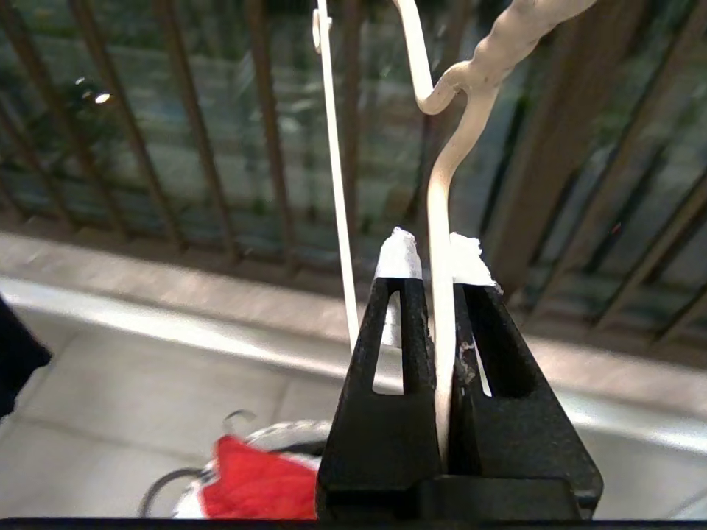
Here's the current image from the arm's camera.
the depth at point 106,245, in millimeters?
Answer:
Estimated at 1116 millimeters.
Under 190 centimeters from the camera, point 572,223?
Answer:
yes
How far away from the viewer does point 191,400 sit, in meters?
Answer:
Around 1.219 meters.
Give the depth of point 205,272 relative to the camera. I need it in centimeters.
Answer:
Point 205,272 sits about 110.6 centimeters away.
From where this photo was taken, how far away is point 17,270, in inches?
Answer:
I'd say 44.6 inches.
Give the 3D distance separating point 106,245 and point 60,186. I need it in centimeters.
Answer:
roughly 15.3 centimeters
